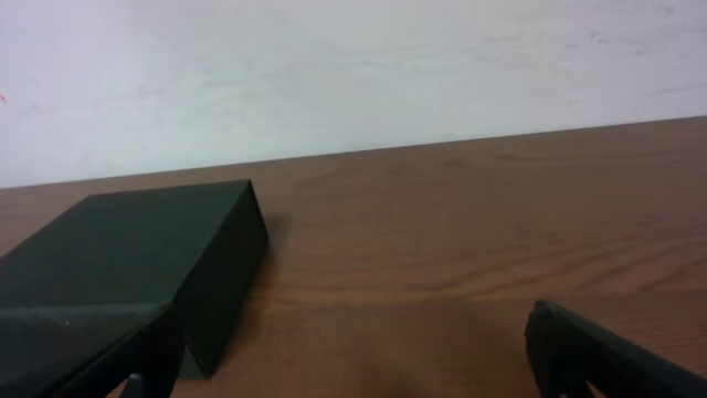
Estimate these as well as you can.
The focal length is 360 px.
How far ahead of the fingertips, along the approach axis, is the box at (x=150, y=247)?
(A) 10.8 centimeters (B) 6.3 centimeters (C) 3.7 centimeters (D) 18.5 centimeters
(D)

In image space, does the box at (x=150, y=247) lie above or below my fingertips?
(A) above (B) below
(A)

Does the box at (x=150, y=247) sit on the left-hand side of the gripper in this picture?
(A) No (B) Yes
(B)

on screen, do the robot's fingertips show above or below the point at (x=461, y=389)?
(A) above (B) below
(A)

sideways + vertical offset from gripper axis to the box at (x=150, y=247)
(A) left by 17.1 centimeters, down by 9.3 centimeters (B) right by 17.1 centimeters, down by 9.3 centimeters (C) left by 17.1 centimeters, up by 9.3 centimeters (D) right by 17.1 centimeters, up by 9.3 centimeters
(A)

